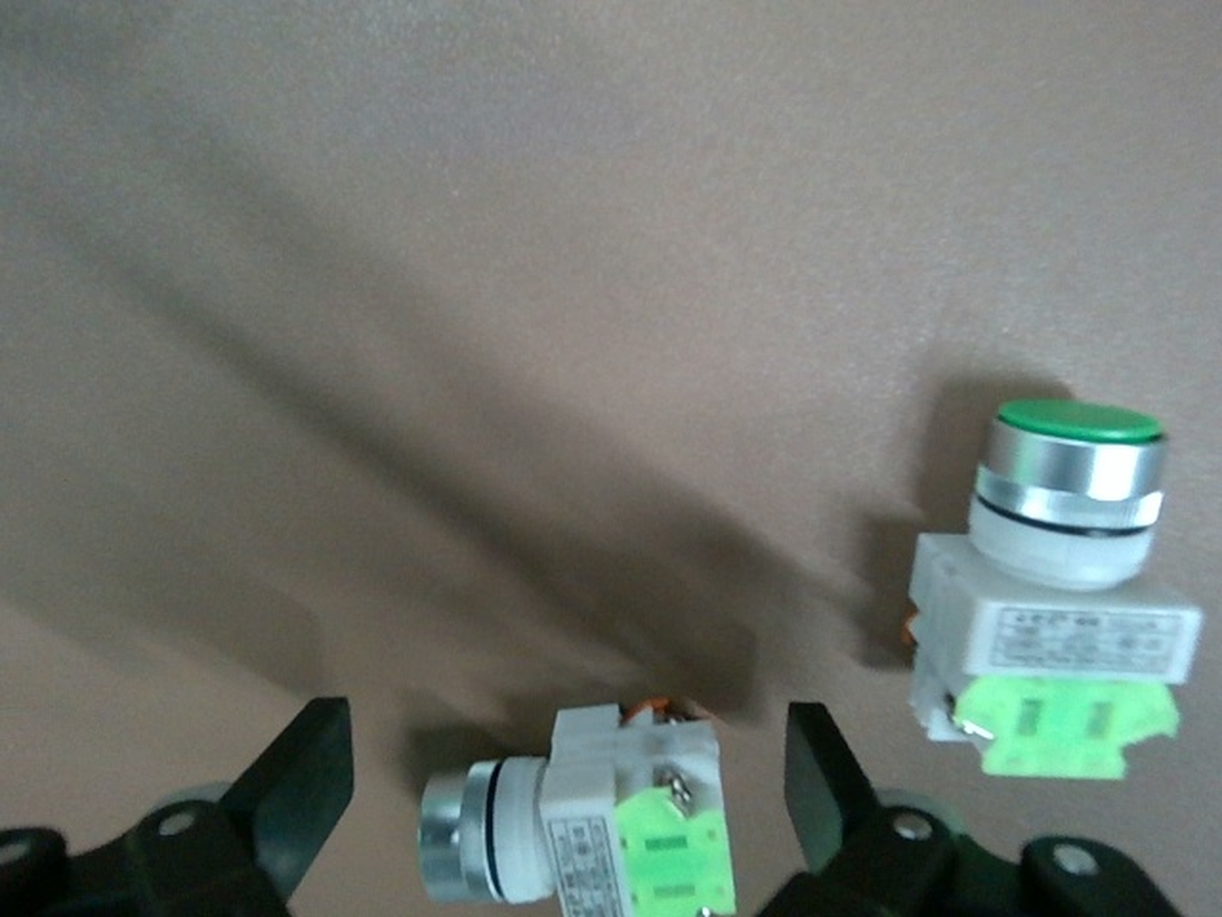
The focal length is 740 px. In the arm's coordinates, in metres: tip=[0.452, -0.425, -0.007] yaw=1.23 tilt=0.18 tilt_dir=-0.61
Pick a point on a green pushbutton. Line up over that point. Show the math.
Green pushbutton: at (581, 831)
Going straight down, the gripper lands at: (570, 746)
Offset right in the picture ~ 0.004 m
Offset up in the picture ~ -0.001 m
Picture right, in the arm's axes = (cos(yaw), sin(yaw)) = (cos(1.23), sin(1.23)) = (0.334, 0.942)
Picture up, in the arm's axes = (-sin(yaw), cos(yaw)) = (-0.942, 0.334)
Move = offset right * picture right + offset up * picture up = 0.004 * (0.334, 0.942) + (-0.001) * (-0.942, 0.334) = (0.002, 0.003) m
Goal = tip + move = (0.452, -0.425) + (0.002, 0.003) = (0.454, -0.422) m
Distance to move = sqrt(0.002**2 + 0.003**2) = 0.004 m
Lined up already (within 0.02 m)? 0.004 < 0.02, so yes
